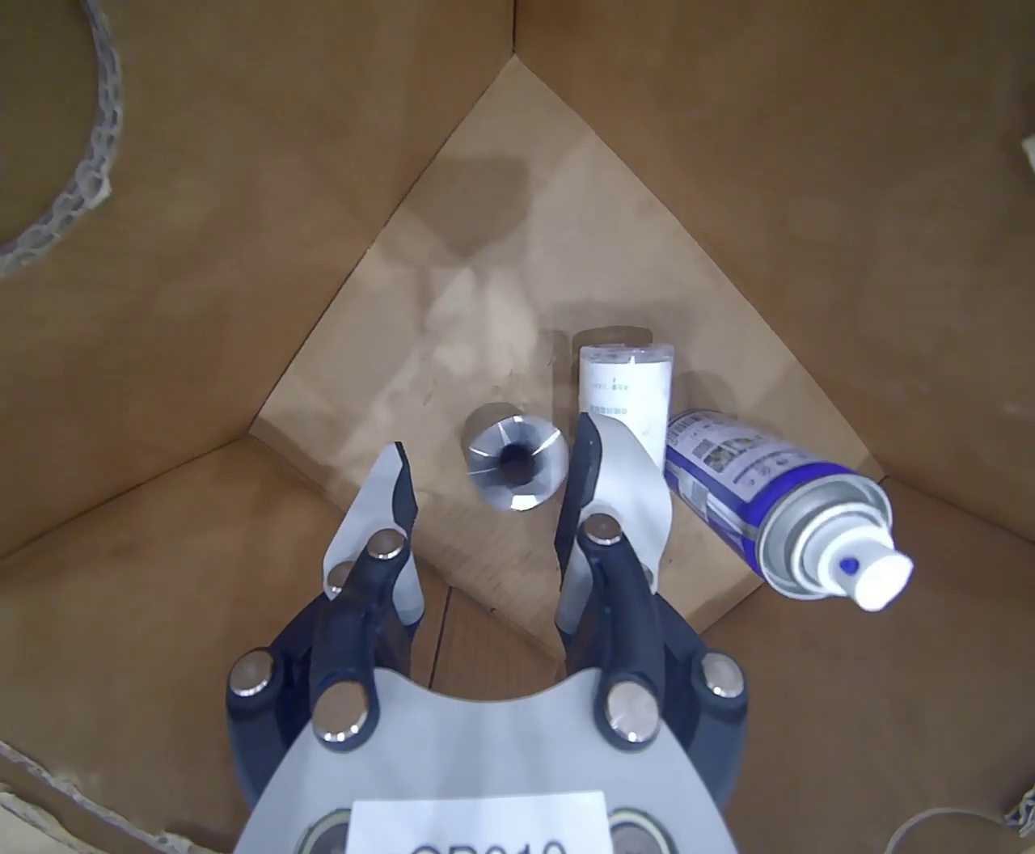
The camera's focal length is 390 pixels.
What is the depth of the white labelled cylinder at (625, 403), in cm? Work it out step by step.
Real size ≈ 3.9 cm
Edge pixels: (578, 400), (669, 406)
Size in the image = √((669 − 578)² + (406 − 400)²) = 91 px
Distance from the camera = focal length × real size ÷ size in the image = 390 × 3.9 ÷ 91 = 16.7 cm
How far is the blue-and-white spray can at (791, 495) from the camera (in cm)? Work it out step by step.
Real size ≈ 4.6 cm
Edge pixels: (756, 573), (810, 454)
Size in the image = √((810 − 756)² + (573 − 454)²) = 131 px
Distance from the camera = focal length × real size ÷ size in the image = 390 × 4.6 ÷ 131 = 13.7 cm
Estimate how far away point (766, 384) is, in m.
0.196
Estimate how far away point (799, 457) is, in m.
0.138
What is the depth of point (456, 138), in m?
0.168
